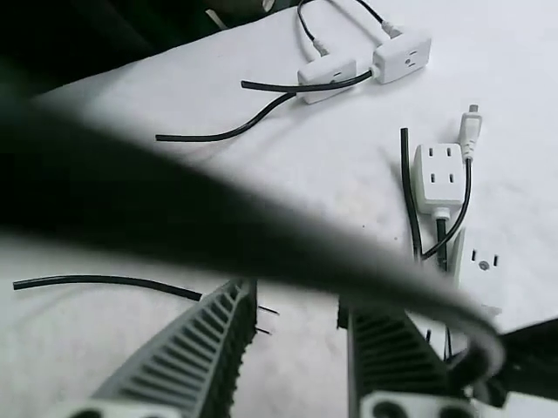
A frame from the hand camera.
Input: Need depth of the spot at pixel (x=27, y=21) from the camera. [m] Tell me briefly.
Output: Close to 0.387m.
Input: farther from camera: the spot at pixel (x=6, y=281) or the spot at pixel (x=11, y=380)? Tell me briefly.
Output: Farther: the spot at pixel (x=6, y=281)
Input: Between the spot at pixel (x=121, y=398) and the spot at pixel (x=36, y=401), what's closest to the camera? Answer in a sentence.
Output: The spot at pixel (x=121, y=398) is in front.
